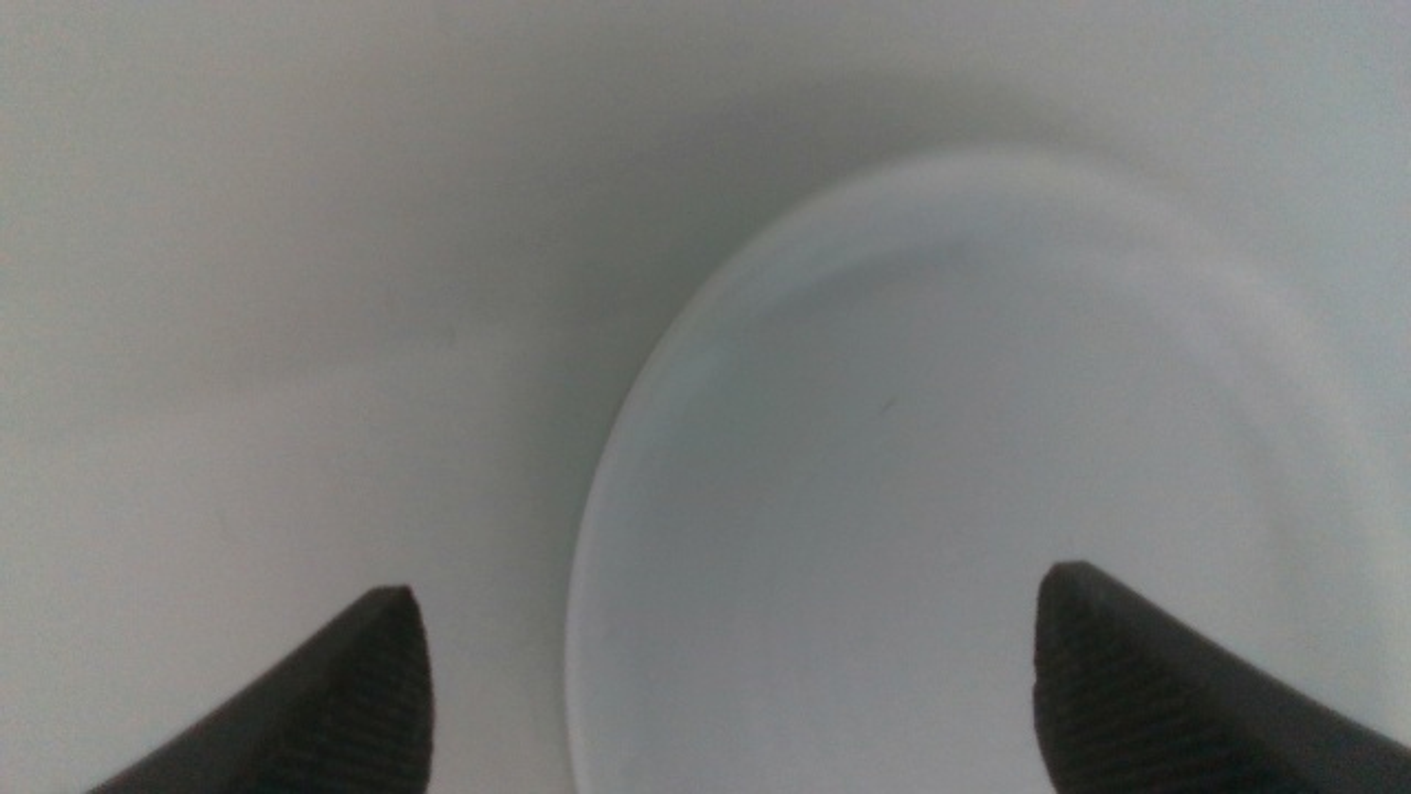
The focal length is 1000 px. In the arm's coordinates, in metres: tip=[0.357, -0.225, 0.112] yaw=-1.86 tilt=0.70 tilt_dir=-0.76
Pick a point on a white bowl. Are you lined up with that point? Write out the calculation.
White bowl: at (971, 486)
Going straight down, the gripper lands at: (591, 660)
Offset right in the picture ≈ 0.086 m
Offset up in the picture ≈ 0.035 m
Picture right, in the arm's axes = (cos(yaw), sin(yaw)) = (cos(-1.86), sin(-1.86)) = (-0.285, -0.958)
Picture up, in the arm's axes = (-sin(yaw), cos(yaw)) = (0.958, -0.285)
Move = offset right * picture right + offset up * picture up = 0.086 * (-0.285, -0.958) + 0.035 * (0.958, -0.285) = (0.009, -0.092) m
New position = tip + move = (0.357, -0.225) + (0.009, -0.092) = (0.366, -0.317) m
Distance to move = sqrt(0.009^2 + (-0.092)^2) = 0.092 m
Lined up (within 0.02 m)? 0.092 >= 0.02, so no
